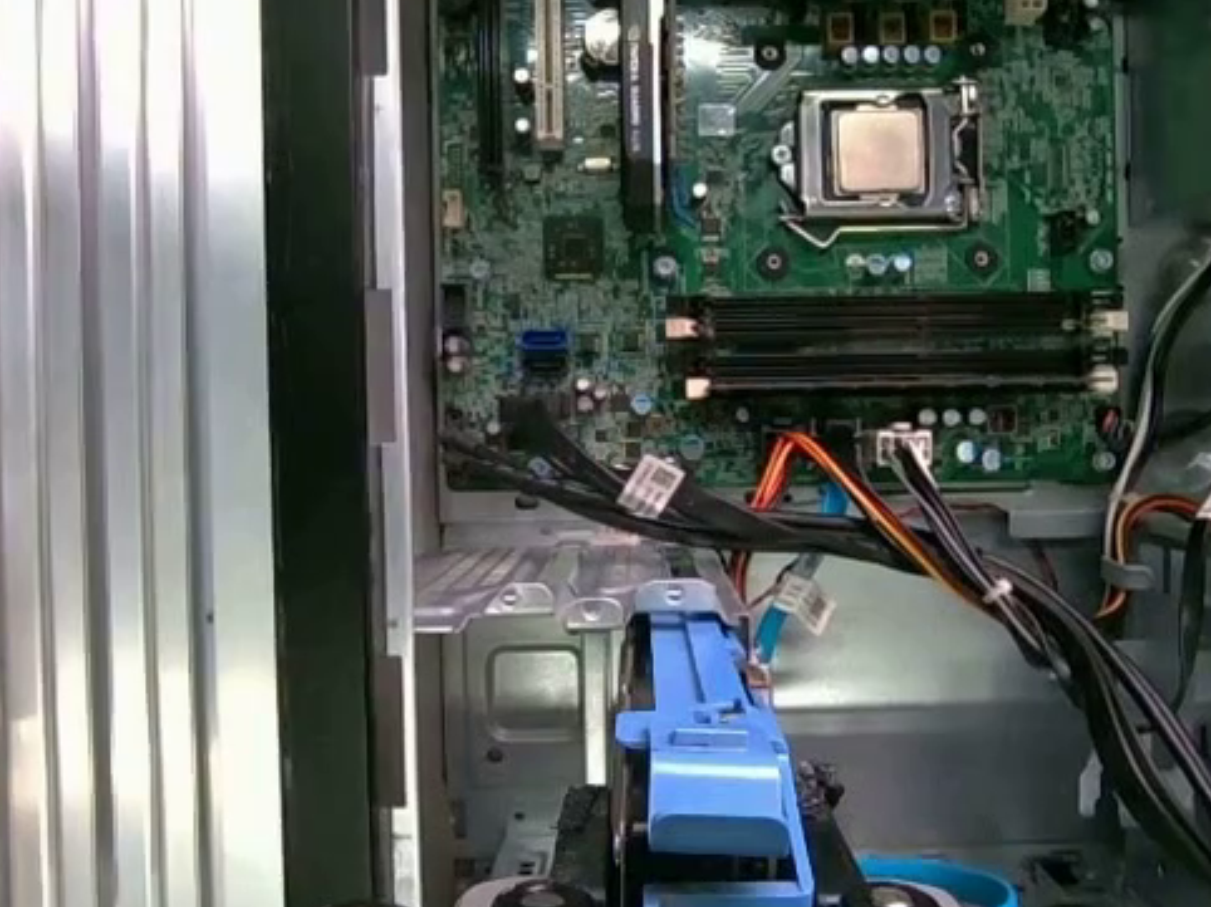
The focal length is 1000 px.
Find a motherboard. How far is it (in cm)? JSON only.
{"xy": [777, 81], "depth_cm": 35.7}
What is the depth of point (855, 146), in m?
0.353
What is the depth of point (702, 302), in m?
0.343
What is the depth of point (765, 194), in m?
0.357
